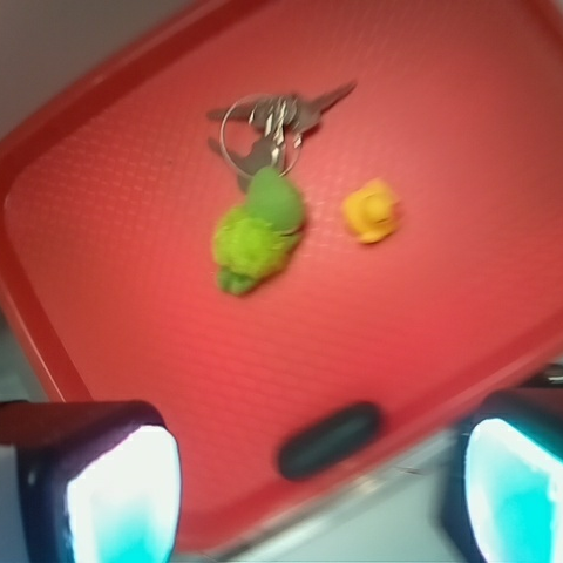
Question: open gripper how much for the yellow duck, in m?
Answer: Roughly 0.031 m

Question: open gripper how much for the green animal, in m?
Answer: Roughly 0.044 m

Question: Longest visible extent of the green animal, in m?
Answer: Roughly 0.073 m

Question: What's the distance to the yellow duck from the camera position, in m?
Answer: Roughly 0.215 m

